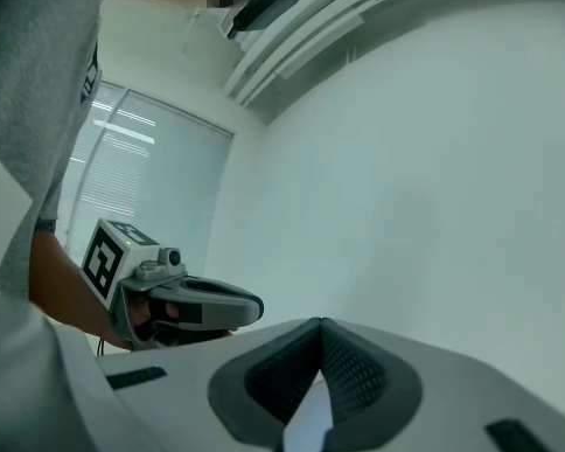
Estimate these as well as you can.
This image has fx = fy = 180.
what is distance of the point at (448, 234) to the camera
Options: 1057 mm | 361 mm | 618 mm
361 mm
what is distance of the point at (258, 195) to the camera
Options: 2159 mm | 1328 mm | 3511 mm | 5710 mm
1328 mm
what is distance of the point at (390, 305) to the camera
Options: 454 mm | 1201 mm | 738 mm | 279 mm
454 mm
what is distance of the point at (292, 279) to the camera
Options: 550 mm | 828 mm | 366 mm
828 mm
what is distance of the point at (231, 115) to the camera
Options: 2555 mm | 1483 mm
1483 mm
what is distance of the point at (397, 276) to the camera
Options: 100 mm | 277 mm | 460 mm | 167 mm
460 mm
